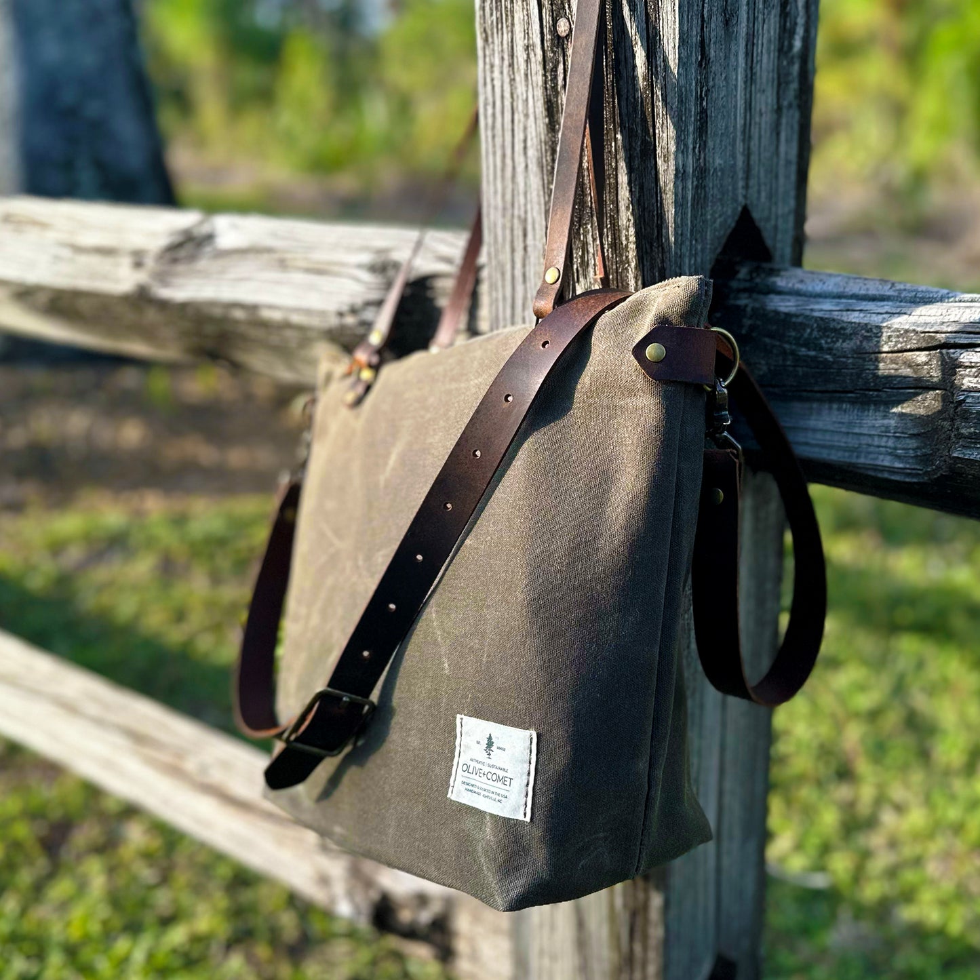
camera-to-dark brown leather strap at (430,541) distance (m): 0.771
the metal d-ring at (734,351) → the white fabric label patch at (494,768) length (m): 0.243
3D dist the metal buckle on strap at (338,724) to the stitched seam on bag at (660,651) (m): 0.187
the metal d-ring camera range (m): 0.749
